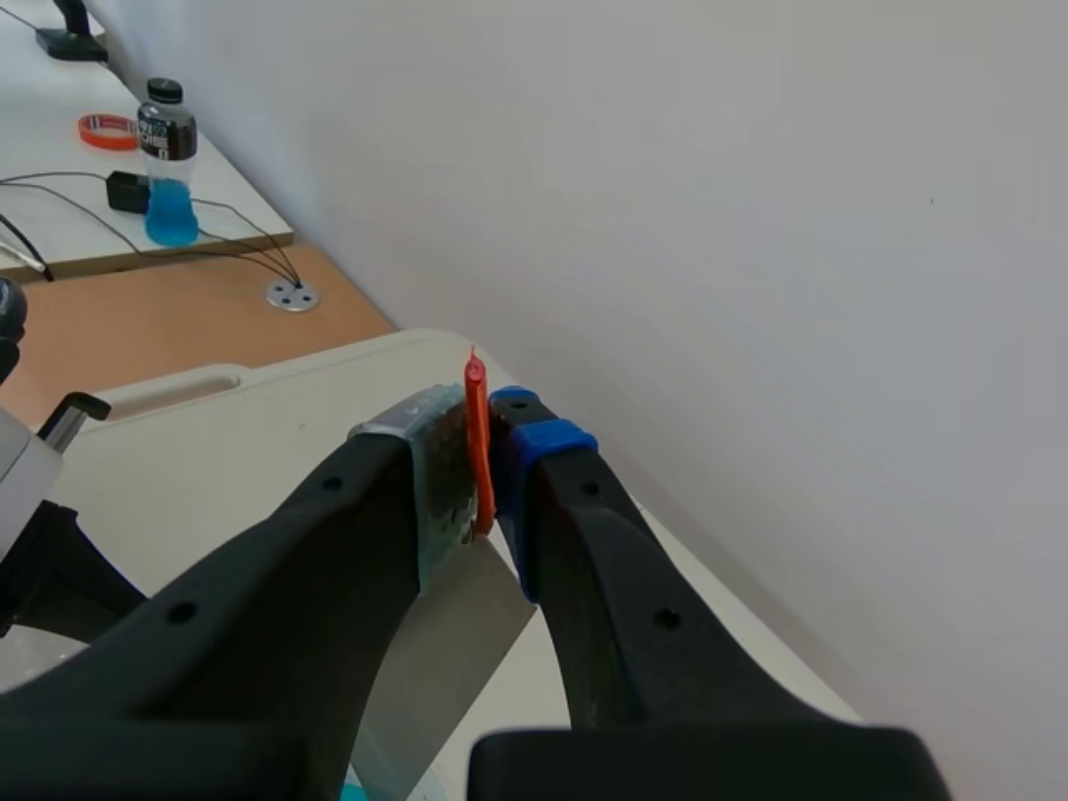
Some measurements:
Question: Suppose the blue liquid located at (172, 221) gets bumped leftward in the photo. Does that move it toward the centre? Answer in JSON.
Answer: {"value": "no"}

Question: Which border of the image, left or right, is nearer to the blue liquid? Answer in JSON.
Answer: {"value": "left"}

